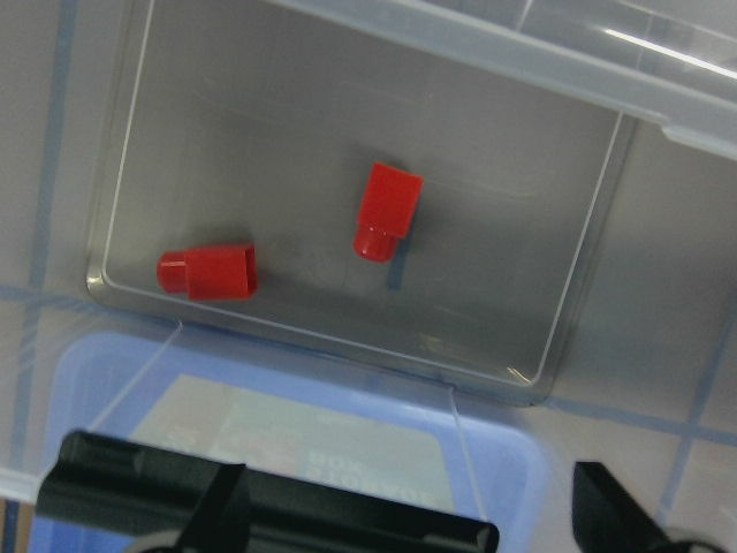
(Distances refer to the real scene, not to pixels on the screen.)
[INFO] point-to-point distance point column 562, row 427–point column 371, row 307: 7in
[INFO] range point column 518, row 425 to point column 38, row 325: 13in
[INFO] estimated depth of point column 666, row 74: 14in
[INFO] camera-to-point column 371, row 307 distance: 14in
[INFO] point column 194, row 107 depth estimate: 13in
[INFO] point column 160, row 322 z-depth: 14in
